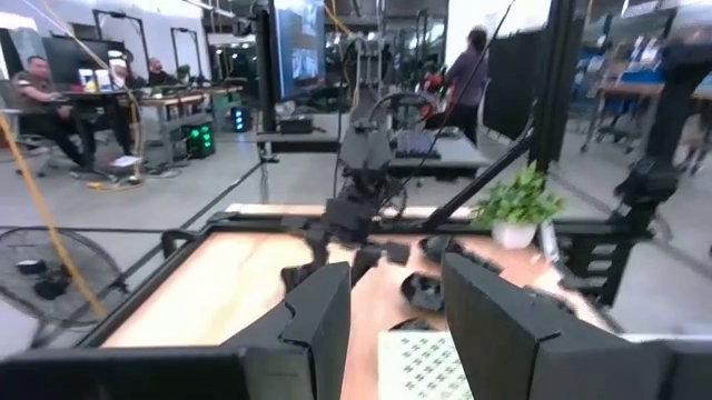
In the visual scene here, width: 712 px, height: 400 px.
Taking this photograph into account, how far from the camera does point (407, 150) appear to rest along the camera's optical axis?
1.269m

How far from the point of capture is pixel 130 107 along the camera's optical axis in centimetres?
455.2

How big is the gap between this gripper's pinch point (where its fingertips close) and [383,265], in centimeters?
60.2

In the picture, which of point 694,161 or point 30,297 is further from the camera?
point 694,161

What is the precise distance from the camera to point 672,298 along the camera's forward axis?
207.9cm

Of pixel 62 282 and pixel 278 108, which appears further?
pixel 62 282

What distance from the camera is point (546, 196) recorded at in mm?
712

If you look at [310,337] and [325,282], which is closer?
[310,337]

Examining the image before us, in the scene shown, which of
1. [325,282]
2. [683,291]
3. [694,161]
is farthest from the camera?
[694,161]

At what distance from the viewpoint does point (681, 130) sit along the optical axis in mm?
732

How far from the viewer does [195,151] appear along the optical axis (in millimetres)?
5379

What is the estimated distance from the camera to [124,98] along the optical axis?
446.1cm

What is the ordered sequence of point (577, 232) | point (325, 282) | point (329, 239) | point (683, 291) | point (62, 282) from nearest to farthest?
1. point (325, 282)
2. point (329, 239)
3. point (577, 232)
4. point (62, 282)
5. point (683, 291)

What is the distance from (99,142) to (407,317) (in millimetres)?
5487

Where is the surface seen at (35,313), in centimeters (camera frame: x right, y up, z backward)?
(-151.7, -51.7, -166.9)

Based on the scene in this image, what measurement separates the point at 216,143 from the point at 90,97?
6.713 feet

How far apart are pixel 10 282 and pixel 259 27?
63.52 inches

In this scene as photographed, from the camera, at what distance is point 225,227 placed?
0.847 meters

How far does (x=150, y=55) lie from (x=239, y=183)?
275.0 centimetres

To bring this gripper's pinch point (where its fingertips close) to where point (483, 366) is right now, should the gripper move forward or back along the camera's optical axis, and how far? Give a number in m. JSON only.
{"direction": "back", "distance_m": 0.032}

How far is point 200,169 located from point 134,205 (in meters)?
1.292

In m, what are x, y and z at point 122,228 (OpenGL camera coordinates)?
(-2.034, -0.212, -3.078)

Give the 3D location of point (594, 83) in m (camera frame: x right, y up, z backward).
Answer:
(3.553, 1.808, -5.369)

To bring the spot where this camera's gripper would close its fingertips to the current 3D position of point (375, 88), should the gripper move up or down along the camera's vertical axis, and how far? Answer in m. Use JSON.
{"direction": "up", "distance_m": 0.206}

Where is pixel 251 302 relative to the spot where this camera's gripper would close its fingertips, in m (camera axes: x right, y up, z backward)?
(-0.186, -0.144, -0.482)

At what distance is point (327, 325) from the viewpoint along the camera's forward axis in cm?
7.0

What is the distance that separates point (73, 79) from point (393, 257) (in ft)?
16.478
